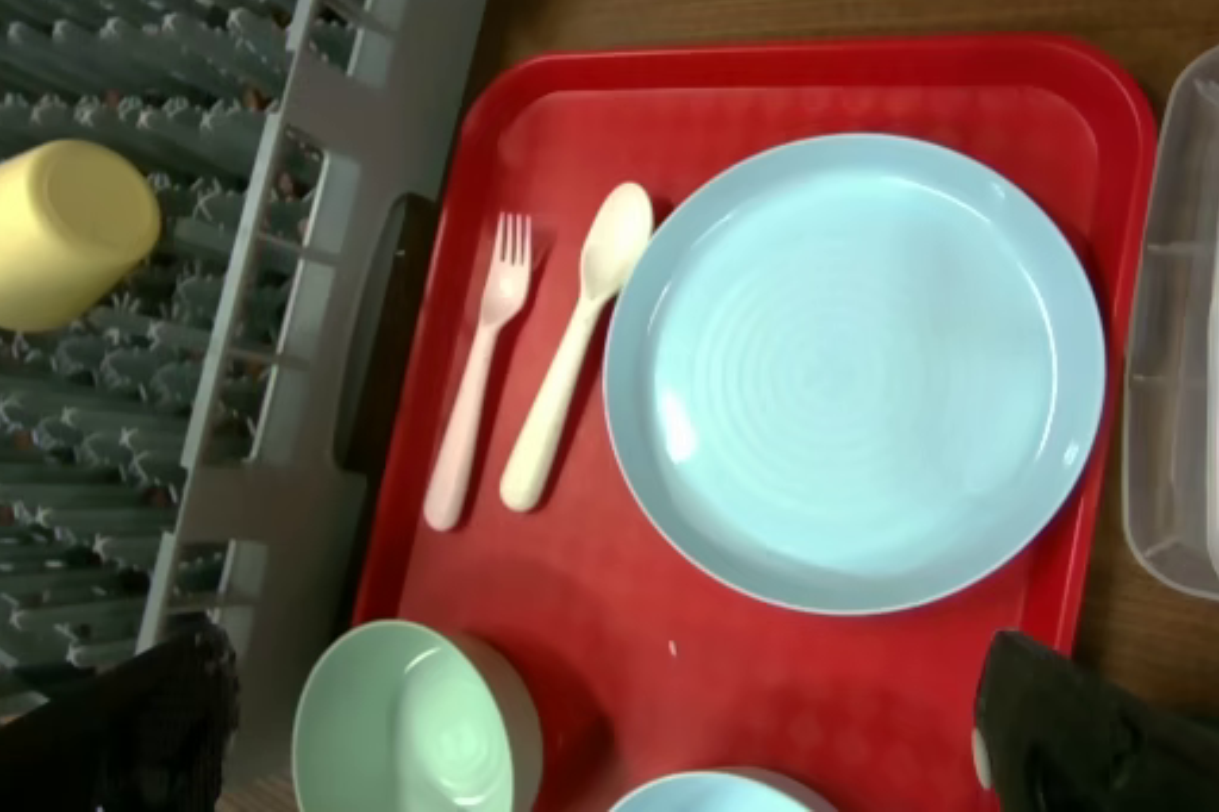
Taking x to grow rightward, would the offset dx = x_object - x_centre for the plate seen at x=855, y=355 be positive or negative? Return JSON.
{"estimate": "positive"}
Compared with panning right, does panning the camera left carry less or more chance of the yellow cup blocking the middle of the view? Return JSON.
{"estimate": "more"}
